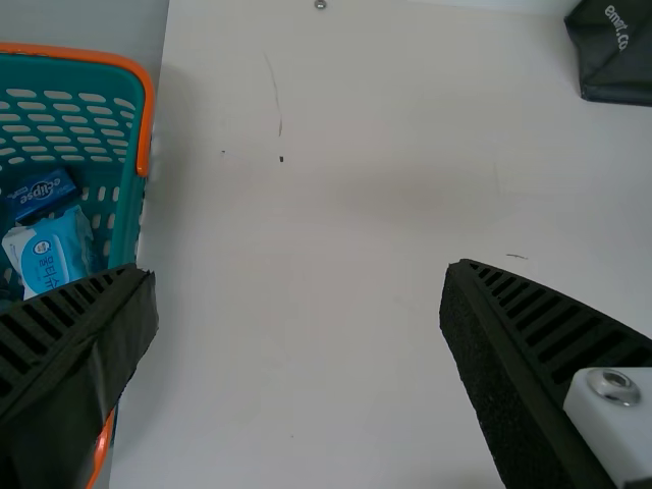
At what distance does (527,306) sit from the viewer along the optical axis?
0.090 m

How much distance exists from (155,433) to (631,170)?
557mm

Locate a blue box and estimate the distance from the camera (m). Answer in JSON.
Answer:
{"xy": [43, 195], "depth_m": 0.479}

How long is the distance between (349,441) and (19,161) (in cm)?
49.9

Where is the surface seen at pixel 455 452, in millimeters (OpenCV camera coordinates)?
(112, 185, 340)

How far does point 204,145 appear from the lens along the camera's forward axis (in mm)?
397

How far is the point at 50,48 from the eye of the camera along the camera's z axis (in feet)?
1.190

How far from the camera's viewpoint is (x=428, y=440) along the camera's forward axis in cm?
34.1

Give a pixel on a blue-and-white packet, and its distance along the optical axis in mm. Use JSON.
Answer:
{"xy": [57, 256], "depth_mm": 426}

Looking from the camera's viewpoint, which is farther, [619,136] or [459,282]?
[619,136]

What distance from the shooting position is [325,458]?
0.327m

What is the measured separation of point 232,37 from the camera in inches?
17.28

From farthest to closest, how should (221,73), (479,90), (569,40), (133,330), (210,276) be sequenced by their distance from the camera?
(569,40) > (479,90) > (221,73) > (210,276) > (133,330)

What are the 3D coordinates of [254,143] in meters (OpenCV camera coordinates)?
(-0.073, -0.097, 0.404)

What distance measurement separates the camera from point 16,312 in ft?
0.282

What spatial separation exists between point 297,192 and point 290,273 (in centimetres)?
8.2

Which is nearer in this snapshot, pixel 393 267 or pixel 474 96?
pixel 393 267

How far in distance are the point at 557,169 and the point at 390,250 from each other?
0.220 meters

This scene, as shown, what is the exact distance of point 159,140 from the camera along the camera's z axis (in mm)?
393
